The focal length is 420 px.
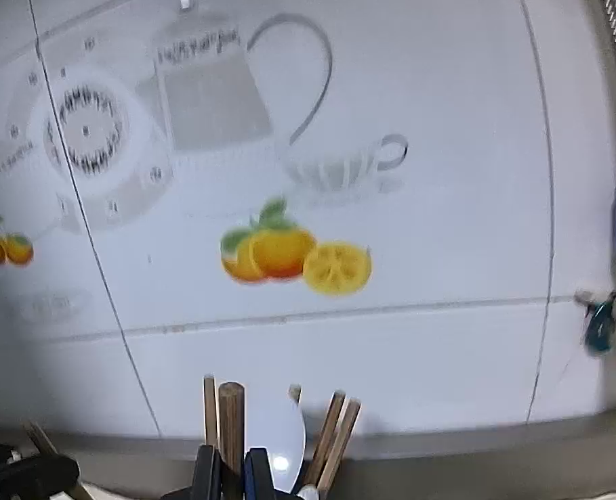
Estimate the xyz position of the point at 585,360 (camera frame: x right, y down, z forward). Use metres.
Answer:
(0.229, 0.071, 0.275)

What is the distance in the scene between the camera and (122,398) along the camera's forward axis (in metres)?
0.325

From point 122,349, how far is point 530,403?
13.48 inches

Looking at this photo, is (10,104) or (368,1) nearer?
(368,1)

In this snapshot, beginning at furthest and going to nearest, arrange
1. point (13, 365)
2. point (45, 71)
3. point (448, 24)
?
1. point (13, 365)
2. point (45, 71)
3. point (448, 24)

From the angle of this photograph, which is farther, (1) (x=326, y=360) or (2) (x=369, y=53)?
(1) (x=326, y=360)

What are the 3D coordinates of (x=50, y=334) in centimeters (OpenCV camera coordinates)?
(-22.7, 6.7, 31.3)

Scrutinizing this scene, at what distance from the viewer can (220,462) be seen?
105 mm

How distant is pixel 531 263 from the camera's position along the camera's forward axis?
26.0cm

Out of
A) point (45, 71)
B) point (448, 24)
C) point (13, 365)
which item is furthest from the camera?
point (13, 365)

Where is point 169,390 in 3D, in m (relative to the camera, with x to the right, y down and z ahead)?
(-0.115, 0.116, 0.318)

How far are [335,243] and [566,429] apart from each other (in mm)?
248

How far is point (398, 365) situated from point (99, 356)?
246mm

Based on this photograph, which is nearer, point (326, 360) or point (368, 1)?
point (368, 1)

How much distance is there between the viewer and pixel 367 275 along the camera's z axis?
0.275 m

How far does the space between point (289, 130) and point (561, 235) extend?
0.194 m

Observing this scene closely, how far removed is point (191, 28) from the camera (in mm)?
235

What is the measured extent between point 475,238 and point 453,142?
6.3cm

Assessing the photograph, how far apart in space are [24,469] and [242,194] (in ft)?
0.667

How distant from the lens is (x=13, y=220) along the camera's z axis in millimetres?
282

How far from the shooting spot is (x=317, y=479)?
0.714 ft

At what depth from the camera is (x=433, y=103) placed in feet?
0.785

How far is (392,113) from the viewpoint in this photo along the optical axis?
24.4 cm
